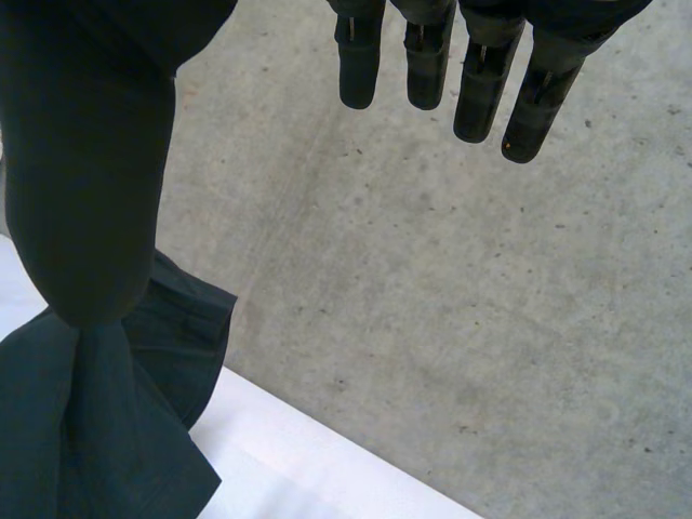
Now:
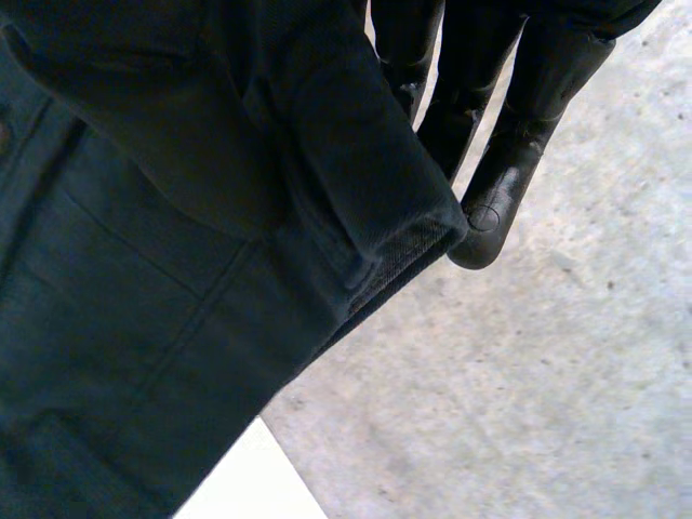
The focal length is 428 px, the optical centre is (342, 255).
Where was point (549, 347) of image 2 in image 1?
[558, 210]
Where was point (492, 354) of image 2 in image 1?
[507, 242]
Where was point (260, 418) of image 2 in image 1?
[309, 417]
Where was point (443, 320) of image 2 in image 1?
[445, 232]
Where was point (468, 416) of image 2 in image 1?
[512, 313]
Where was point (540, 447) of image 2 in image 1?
[592, 309]
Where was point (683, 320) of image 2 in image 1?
[670, 124]
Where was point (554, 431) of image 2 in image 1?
[598, 288]
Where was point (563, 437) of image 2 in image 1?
[610, 288]
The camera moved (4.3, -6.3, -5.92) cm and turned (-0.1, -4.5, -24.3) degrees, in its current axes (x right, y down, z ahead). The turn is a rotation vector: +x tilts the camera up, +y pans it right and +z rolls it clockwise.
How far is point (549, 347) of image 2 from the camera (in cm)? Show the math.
Same point in image 1: (558, 210)
Lens distortion: small
Without the rotation = (558, 210) rotated by (0.1, 4.5, 24.3) degrees = (601, 312)
Shift in x = 601 − 549 = 52 px
Pixels from centre = 601 − 342 = 259 px
Depth = (focal length × move right − pixels from centre × move ahead) / shift = (428 × 4.3 − 259 × (-5.92)) / 52 = (1840.4 − (-1533.28)) / 52 = 3373.68 / 52 = 64.9 cm
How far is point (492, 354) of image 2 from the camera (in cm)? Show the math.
Same point in image 1: (507, 242)
Lens distortion: small
Without the rotation = (507, 242) rotated by (0.1, 4.5, 24.3) degrees = (536, 319)
Shift in x = 536 − 492 = 44 px
Pixels from centre = 536 − 342 = 194 px
Depth = (focal length × move right − pixels from centre × move ahead) / shift = (428 × 4.3 − 194 × (-5.92)) / 44 = (1840.4 − (-1148.48)) / 44 = 2988.88 / 44 = 67.9 cm
